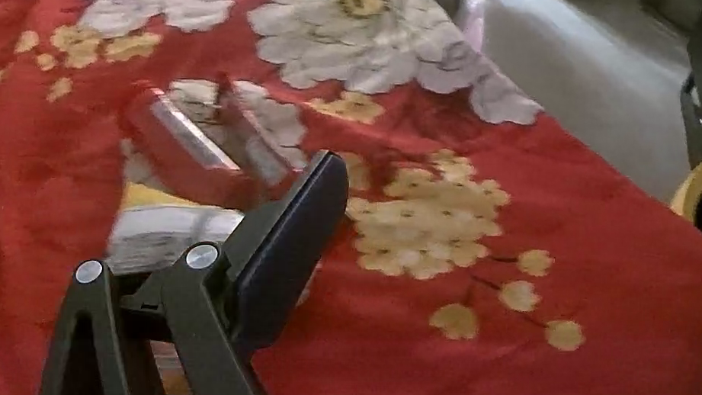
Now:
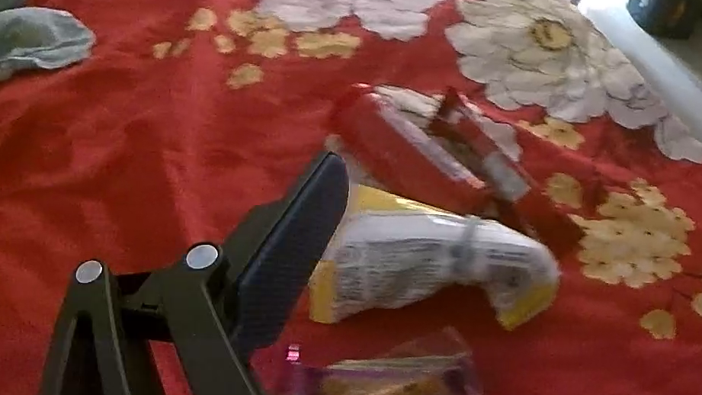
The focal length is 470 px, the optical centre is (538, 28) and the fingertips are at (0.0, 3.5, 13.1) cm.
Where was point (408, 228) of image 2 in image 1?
[154, 222]
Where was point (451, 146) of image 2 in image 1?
[221, 134]
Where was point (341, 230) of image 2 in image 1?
[113, 229]
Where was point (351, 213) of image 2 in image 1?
[120, 212]
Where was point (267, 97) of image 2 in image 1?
[75, 107]
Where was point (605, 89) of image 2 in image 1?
[415, 53]
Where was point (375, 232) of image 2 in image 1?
[131, 227]
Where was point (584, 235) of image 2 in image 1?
[362, 220]
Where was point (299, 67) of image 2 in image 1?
[104, 73]
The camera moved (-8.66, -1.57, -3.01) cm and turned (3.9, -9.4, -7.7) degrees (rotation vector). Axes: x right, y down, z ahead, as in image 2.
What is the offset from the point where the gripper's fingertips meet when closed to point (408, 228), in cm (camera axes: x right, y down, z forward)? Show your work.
Match in image 1: (154, 222)
Lens distortion: too large to triangulate
Estimated depth ≈ 17.3 cm
Right of the camera ≈ -5.3 cm
Down from the camera ≈ 8.1 cm
From the fingertips = (right, down, depth) - fingertips = (-5.3, 8.1, 17.3) - (0.0, 3.5, 13.1) = (-5.3, 4.6, 4.2) cm
Would the fingertips close on that exact spot? no
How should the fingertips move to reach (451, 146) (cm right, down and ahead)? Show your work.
Match in image 1: (221, 134)
Lens distortion: too large to triangulate
Estimated depth ≈ 24.5 cm
Right of the camera ≈ -4.7 cm
Down from the camera ≈ 6.4 cm
From the fingertips = (right, down, depth) - fingertips = (-4.7, 6.4, 24.5) - (0.0, 3.5, 13.1) = (-4.7, 2.9, 11.4) cm
Would the fingertips close on that exact spot? no
